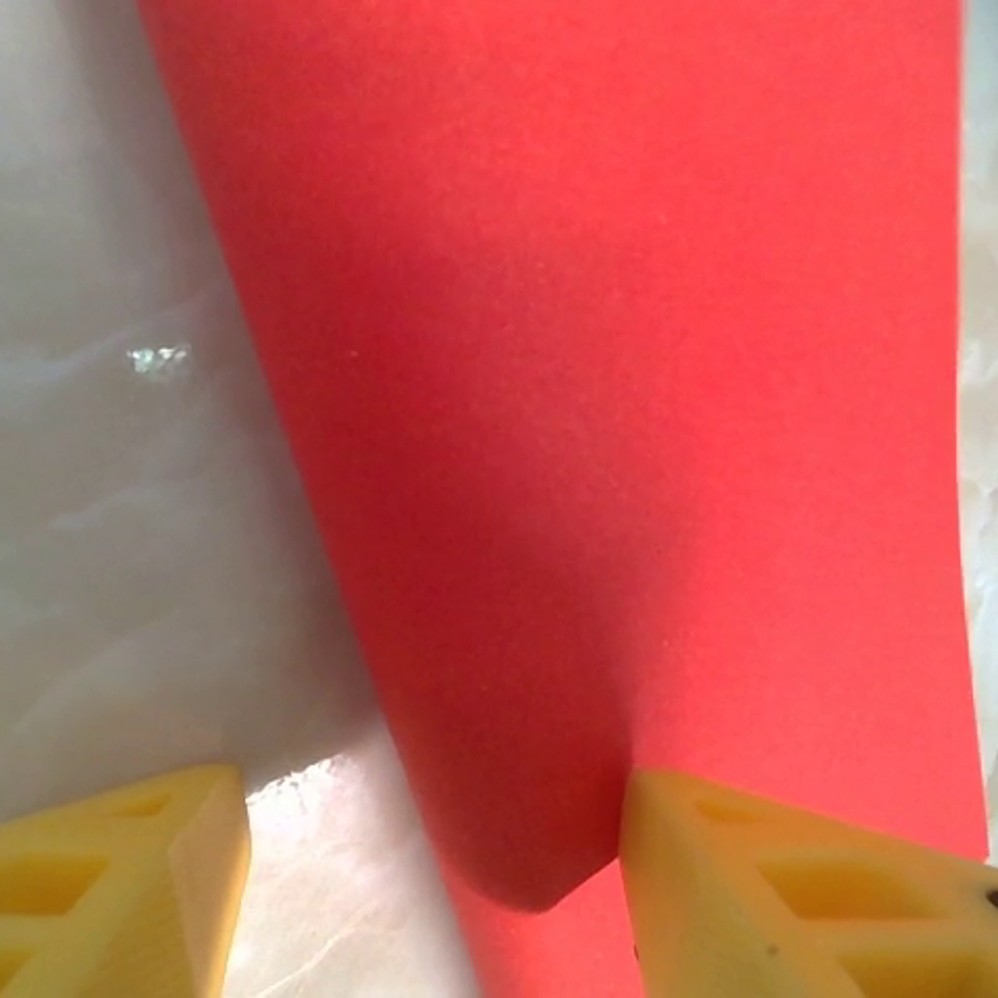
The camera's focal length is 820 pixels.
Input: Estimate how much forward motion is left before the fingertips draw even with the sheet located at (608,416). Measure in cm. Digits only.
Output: 2.9
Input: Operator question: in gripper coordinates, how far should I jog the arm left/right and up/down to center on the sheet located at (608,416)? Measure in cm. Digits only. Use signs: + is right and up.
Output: (2.2, 3.6)
